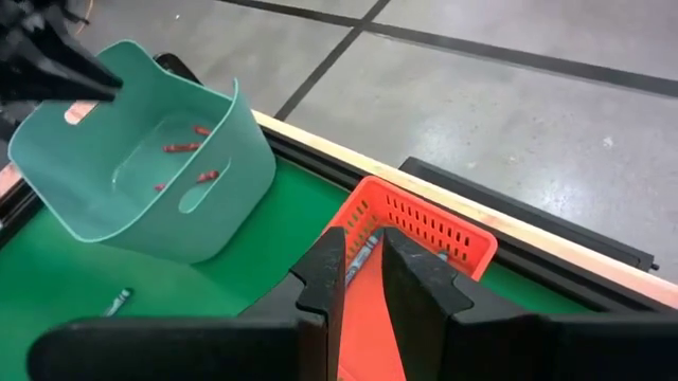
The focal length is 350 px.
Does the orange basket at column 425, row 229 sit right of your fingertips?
Yes
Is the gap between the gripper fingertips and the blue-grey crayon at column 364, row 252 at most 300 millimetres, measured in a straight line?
Yes
